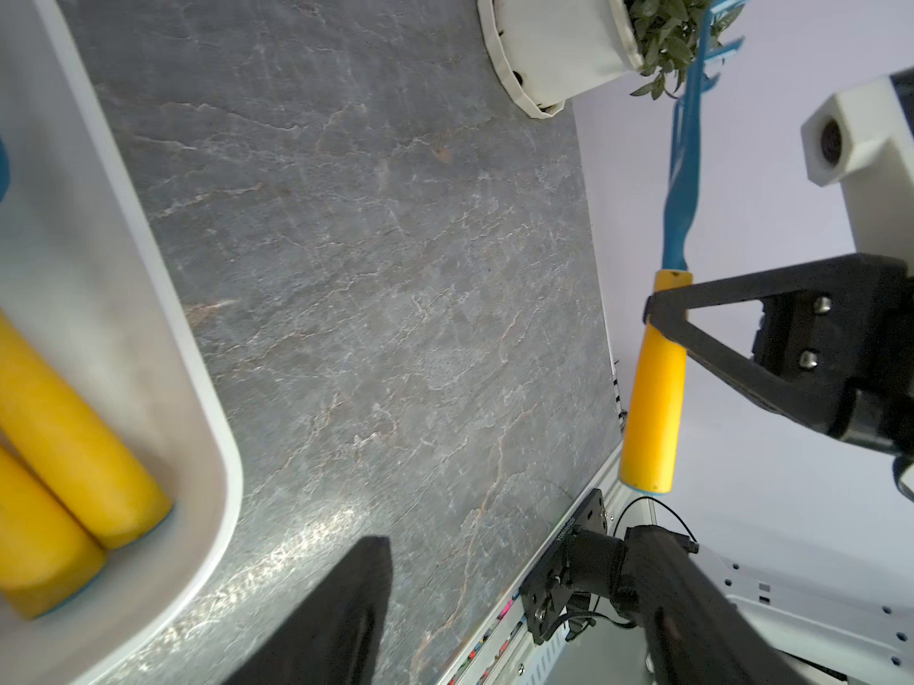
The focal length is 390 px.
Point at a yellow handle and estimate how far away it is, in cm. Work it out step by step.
Position in the image: (657, 462)
Endpoints: (644, 490), (665, 337)
Apparent size = sqrt((665 - 644)**2 + (490 - 337)**2) = 154 px
True size ~ 6.0 cm
Depth = focal length * true size / apparent size = 390 * 6.0 / 154 = 15.2 cm
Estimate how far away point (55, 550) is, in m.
0.14
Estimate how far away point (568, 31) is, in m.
0.38
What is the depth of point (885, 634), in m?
0.30
